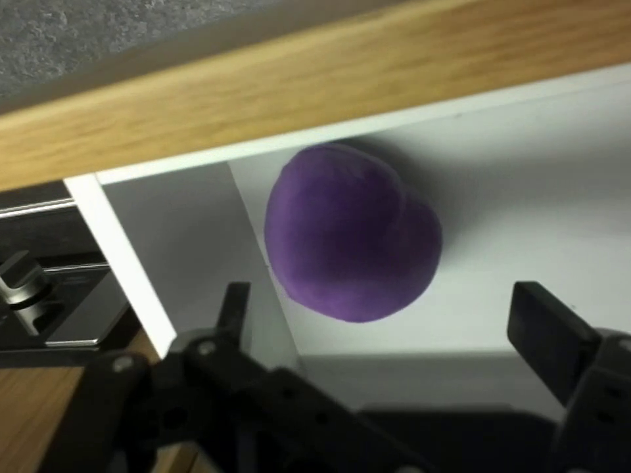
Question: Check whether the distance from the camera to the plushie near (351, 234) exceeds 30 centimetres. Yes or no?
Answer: No

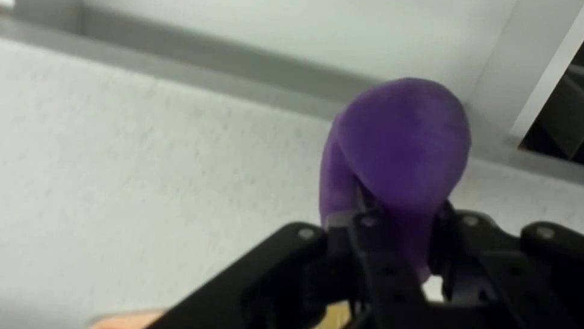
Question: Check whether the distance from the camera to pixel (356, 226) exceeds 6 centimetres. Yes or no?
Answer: Yes

